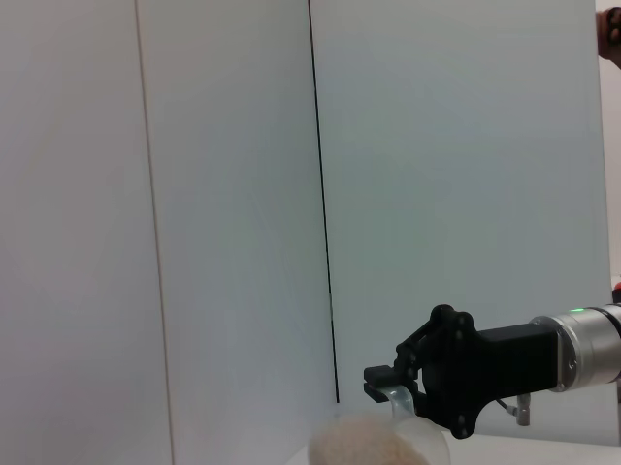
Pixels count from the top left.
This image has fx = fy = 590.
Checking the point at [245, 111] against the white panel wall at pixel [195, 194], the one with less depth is the white panel wall at pixel [195, 194].
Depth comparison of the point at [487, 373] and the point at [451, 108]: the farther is the point at [451, 108].
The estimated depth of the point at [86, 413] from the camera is 495 mm.
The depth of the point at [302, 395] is 844 mm.
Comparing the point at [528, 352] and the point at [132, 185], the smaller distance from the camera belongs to the point at [528, 352].
